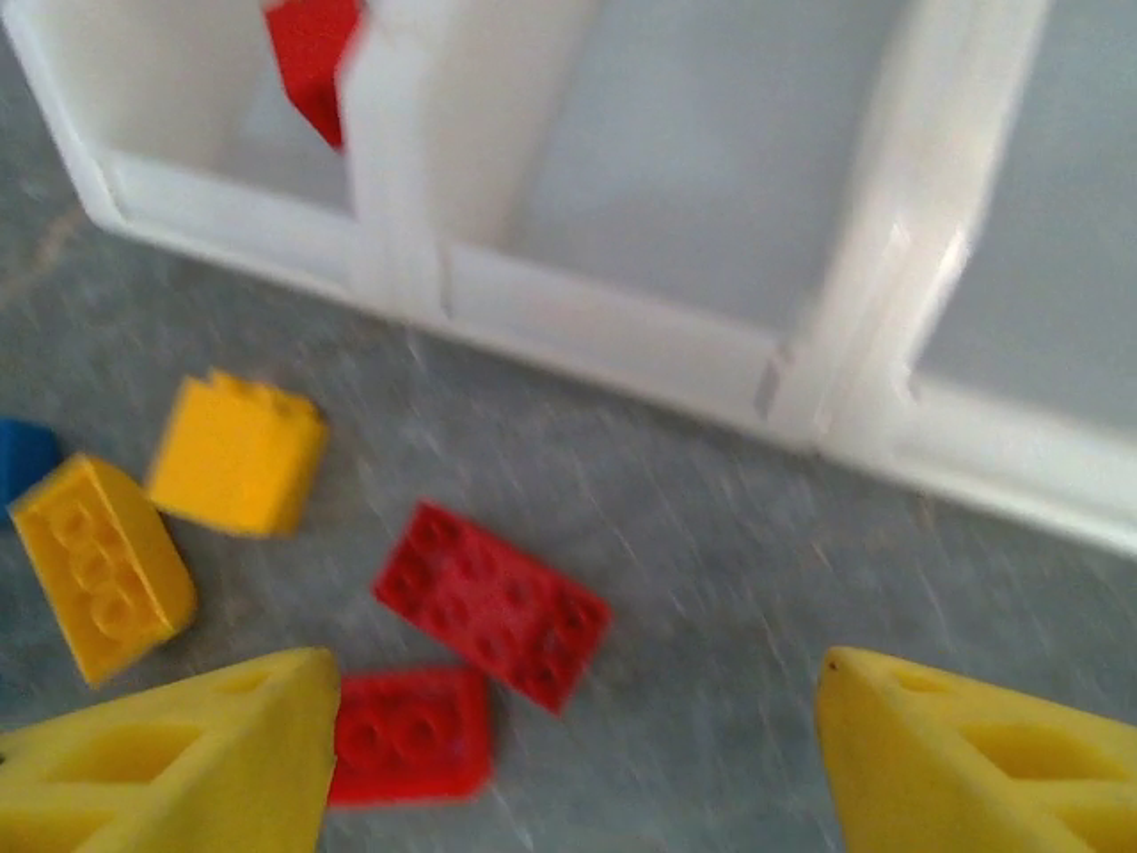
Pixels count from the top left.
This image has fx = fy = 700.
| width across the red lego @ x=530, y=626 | 3 cm |
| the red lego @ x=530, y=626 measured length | 6 cm |
